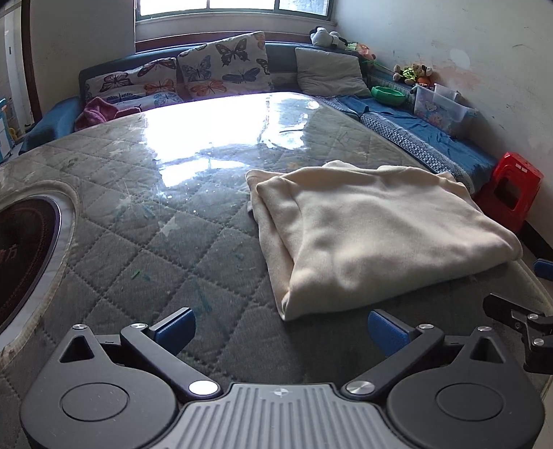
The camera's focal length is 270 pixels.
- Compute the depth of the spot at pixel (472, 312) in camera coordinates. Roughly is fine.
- about 17 centimetres
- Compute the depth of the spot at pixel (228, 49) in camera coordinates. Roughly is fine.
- about 147 centimetres
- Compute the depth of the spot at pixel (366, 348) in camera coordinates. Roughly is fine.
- about 15 centimetres
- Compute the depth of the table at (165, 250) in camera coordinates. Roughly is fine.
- about 20 centimetres
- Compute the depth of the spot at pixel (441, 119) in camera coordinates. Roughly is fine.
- about 147 centimetres
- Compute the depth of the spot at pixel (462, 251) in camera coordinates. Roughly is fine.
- about 19 centimetres
